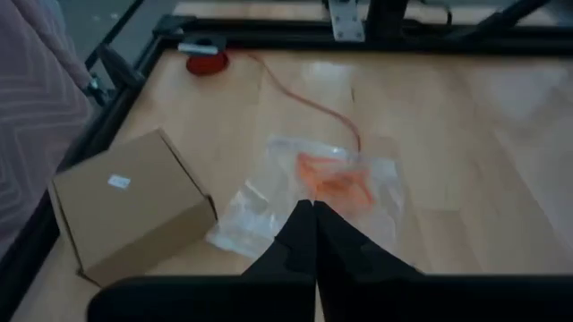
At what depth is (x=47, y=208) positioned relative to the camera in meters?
0.263

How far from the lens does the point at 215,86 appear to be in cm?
41.1

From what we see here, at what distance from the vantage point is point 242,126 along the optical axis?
36.1cm

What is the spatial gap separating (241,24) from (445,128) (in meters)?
0.357

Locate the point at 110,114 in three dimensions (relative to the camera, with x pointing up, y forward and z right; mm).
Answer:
(59, 351, -217)

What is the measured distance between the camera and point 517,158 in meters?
0.330

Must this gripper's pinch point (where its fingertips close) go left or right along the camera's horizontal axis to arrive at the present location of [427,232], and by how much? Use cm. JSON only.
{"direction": "right", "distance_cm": 12.2}

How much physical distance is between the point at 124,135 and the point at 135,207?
0.161 m

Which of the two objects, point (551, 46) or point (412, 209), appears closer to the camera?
point (412, 209)

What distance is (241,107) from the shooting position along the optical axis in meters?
0.383

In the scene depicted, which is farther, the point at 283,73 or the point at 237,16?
the point at 237,16

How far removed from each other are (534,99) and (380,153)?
0.257m

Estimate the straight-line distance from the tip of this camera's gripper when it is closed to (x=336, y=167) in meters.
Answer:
0.216

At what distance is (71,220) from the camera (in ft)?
0.725

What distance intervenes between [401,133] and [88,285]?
0.355 metres

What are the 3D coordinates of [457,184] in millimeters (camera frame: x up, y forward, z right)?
(-23, 307, 181)

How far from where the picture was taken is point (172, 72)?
43.0 cm

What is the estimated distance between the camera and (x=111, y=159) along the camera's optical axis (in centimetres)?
25.9

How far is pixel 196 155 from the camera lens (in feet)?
1.088

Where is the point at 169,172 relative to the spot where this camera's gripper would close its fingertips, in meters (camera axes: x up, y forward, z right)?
(0.012, 0.141, -0.113)

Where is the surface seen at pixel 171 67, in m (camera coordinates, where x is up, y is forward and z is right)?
(0.147, 0.440, -0.178)

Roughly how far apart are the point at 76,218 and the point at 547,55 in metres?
0.669

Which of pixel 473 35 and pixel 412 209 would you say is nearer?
pixel 412 209

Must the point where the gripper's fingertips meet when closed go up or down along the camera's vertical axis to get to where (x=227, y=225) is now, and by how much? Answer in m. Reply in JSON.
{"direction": "down", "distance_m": 0.040}

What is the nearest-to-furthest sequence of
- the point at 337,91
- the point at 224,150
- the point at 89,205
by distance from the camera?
the point at 89,205 → the point at 224,150 → the point at 337,91

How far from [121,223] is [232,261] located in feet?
0.311

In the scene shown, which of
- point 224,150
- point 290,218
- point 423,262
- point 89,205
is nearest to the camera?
point 290,218
